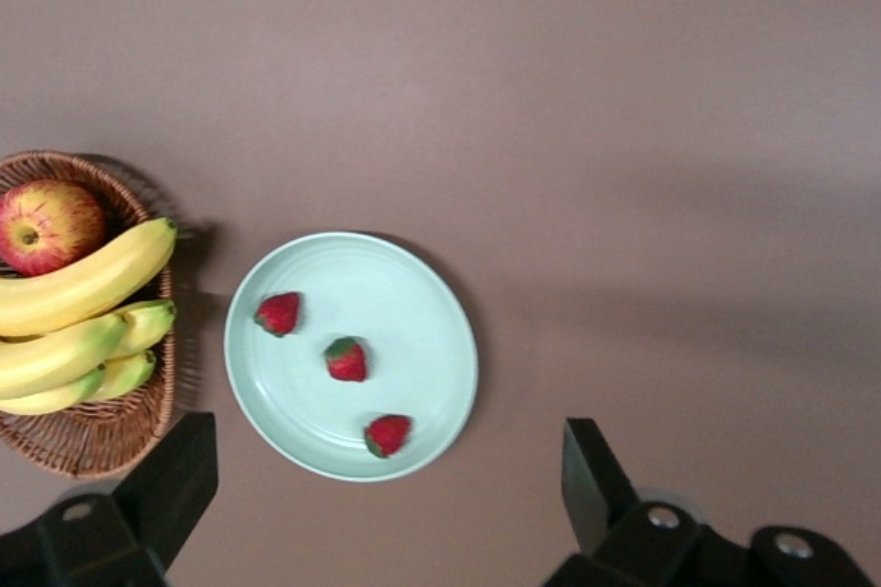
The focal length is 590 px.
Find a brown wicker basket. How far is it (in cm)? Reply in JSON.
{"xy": [73, 428], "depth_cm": 52.2}
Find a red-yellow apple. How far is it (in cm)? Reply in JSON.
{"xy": [46, 225], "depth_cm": 42.4}
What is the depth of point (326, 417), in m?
0.478
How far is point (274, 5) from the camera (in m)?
0.435
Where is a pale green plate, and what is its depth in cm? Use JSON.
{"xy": [423, 314], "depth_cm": 44.7}
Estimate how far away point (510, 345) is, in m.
0.443
